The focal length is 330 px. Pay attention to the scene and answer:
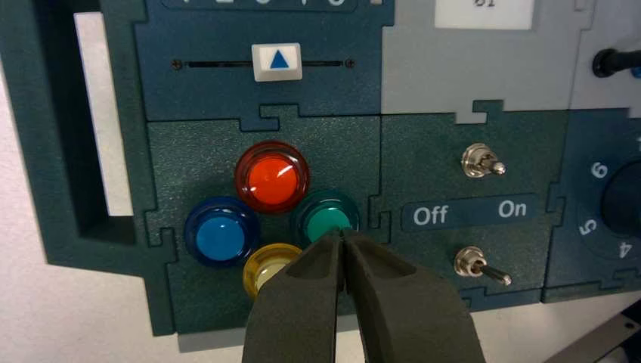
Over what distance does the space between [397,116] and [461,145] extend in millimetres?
36

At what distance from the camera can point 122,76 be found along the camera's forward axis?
12.5 cm

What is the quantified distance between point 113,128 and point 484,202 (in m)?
0.224

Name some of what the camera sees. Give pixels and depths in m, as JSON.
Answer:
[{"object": "green button", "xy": [325, 218], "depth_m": 0.143}, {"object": "white slider", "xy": [277, 61], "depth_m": 0.120}]

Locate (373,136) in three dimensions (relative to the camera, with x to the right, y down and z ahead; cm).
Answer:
(2.4, -2.0, 14.7)

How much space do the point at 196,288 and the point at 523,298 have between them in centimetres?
17.5

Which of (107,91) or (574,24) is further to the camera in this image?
(107,91)

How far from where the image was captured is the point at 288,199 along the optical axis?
13.9cm

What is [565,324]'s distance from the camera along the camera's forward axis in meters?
0.309

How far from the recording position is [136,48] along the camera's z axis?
0.124 meters

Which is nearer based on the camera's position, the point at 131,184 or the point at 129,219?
the point at 131,184

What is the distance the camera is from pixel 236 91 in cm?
13.3

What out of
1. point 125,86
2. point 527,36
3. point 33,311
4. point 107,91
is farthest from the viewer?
point 33,311

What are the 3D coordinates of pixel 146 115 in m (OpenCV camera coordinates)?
(-0.069, -0.027, 0.129)

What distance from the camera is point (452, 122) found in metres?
0.152

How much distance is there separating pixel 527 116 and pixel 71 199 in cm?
20.7

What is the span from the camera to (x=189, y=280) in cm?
14.7

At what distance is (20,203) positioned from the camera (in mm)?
209
